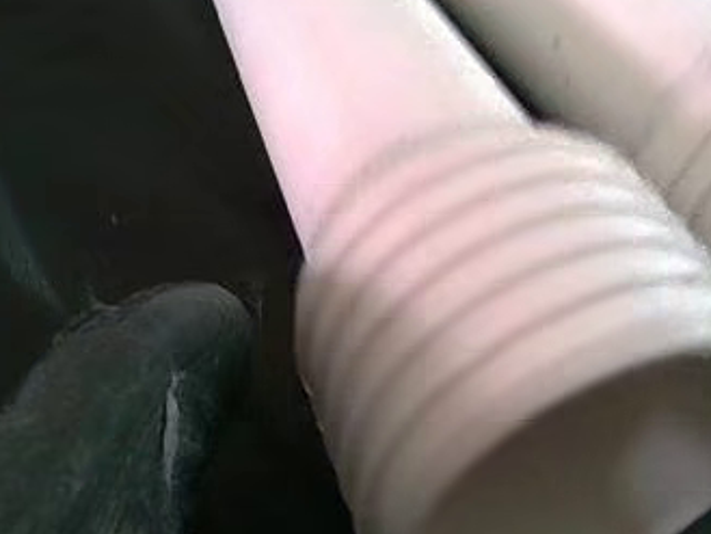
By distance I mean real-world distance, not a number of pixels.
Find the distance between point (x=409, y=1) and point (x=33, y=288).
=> 6.7 cm
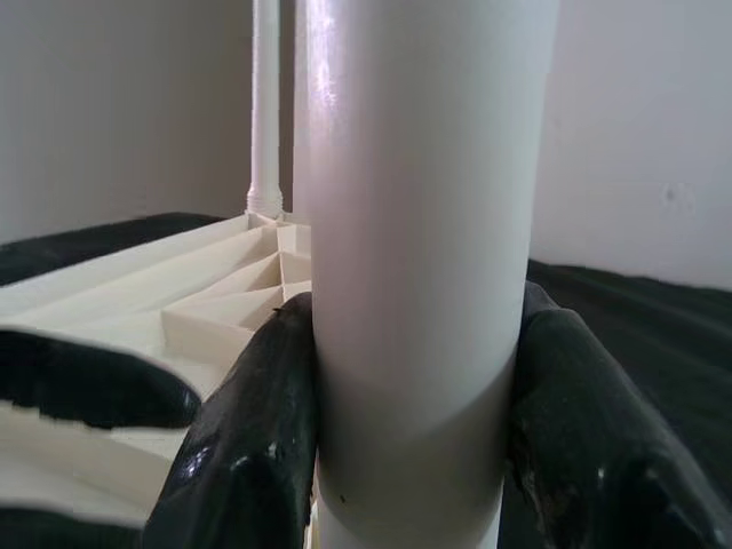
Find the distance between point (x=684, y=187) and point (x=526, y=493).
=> 63.2 cm
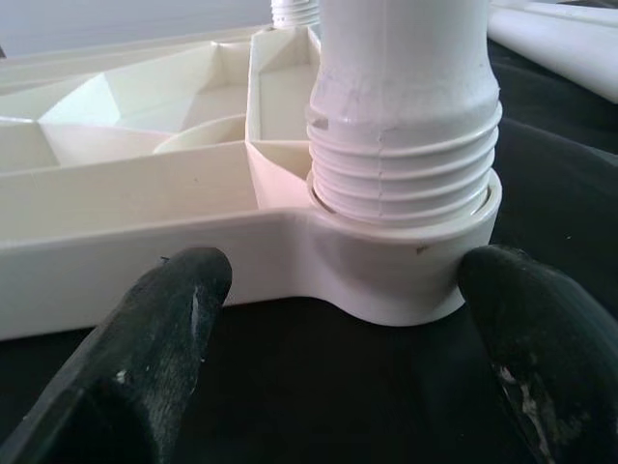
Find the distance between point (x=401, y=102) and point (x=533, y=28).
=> 30.7 cm
